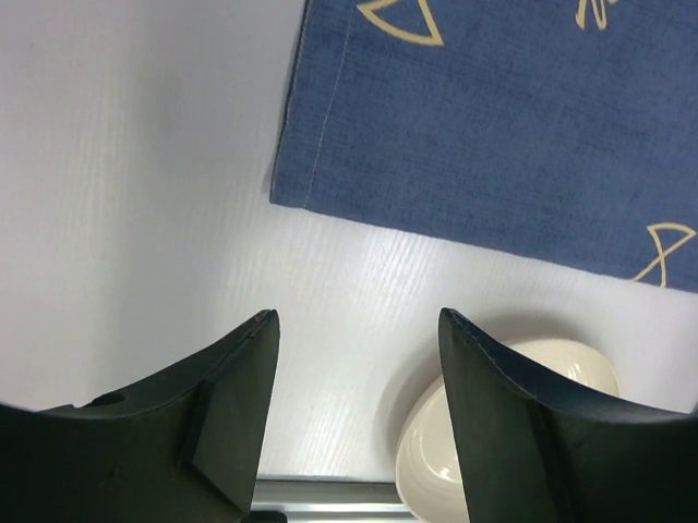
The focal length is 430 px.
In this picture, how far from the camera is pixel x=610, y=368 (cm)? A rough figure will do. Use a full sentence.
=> The range from the camera to pixel x=610, y=368 is 33 cm.
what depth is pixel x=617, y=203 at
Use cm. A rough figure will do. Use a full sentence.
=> Measured from the camera, pixel x=617, y=203 is 30 cm away.
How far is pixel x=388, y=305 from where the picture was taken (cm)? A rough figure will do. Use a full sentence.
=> Pixel x=388, y=305 appears at a camera distance of 29 cm.
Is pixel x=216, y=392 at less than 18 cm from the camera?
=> yep
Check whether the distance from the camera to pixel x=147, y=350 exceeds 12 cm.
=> yep
